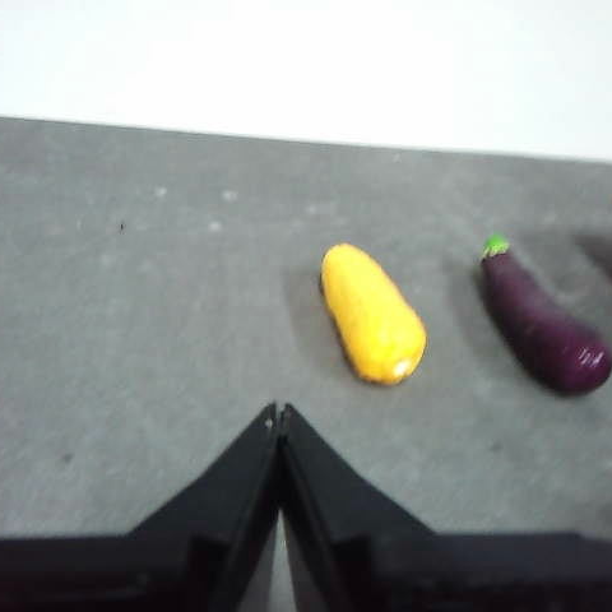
Q: Which vertical edge of the frame is not the closest one to the purple eggplant, left or right?
A: left
Q: Turn the picture a quarter turn counterclockwise: would the yellow corn be below or above the purple eggplant?
A: below
